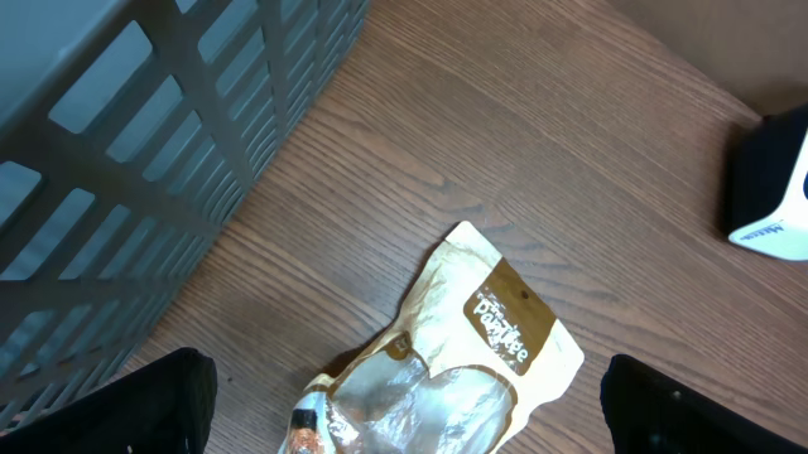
Work out how the tool tip must move in its own frame to touch the grey basket at column 155, row 102. In cm, please. -> Left by 6.6 cm, up by 5.5 cm, forward by 4.2 cm.
How much left-right adjustment before the fingers are lined up with the snack bag at column 475, row 357? In cm, please. -> Right by 5.1 cm.
gripper pushed 7 cm where it points... still short of the snack bag at column 475, row 357? Return a boolean. -> True
